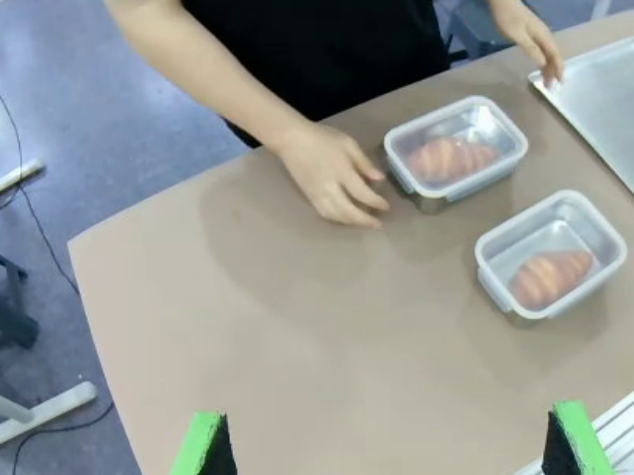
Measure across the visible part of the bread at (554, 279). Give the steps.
Actual span ≈ 6.8 cm
Edges: (537, 253), (565, 295)
Span in pixels = √((565 - 537)² + (295 - 253)²) = 50 px
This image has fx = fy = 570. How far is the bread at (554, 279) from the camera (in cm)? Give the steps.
Depth = focal length × actual span / span in pixels = 570 × 6.8 / 50 = 77.5 cm
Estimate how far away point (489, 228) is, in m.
0.80
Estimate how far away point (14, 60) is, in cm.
223.0
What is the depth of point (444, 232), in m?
0.79
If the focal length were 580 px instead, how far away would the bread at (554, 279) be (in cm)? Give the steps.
Depth = focal length × actual span / span in pixels = 580 × 6.8 / 50 = 78.9 cm
